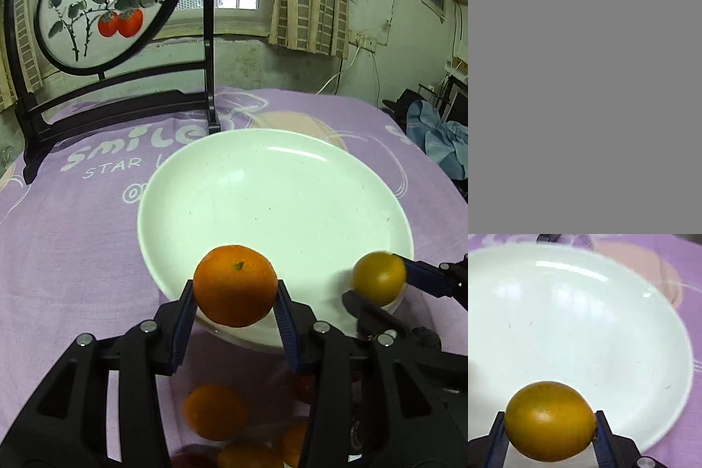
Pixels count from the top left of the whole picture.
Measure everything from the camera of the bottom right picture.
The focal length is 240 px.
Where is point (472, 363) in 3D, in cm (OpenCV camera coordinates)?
(-8.7, 1.0, 17.6)

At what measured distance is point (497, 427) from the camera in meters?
0.096

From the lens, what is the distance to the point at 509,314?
21.9 centimetres

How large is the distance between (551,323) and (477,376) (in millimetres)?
85

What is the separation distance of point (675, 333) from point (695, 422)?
80 millimetres

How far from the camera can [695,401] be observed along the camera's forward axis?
190mm

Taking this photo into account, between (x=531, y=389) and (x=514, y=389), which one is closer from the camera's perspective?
(x=531, y=389)

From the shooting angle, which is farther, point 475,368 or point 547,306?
point 547,306

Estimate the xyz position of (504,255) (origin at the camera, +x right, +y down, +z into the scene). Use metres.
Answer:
(-0.089, -0.109, 0.251)

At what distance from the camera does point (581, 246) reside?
0.342 metres

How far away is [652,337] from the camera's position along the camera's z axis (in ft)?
0.735

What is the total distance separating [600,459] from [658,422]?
64mm

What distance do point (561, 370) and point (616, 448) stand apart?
0.358 feet

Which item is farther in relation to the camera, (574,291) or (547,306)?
(574,291)

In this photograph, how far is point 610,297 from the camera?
0.827 feet

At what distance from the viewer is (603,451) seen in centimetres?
9.3

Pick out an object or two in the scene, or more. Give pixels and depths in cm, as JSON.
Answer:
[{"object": "yellow-green citrus", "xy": [550, 419], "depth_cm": 9.6}]

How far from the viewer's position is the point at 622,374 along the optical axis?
19.6 centimetres
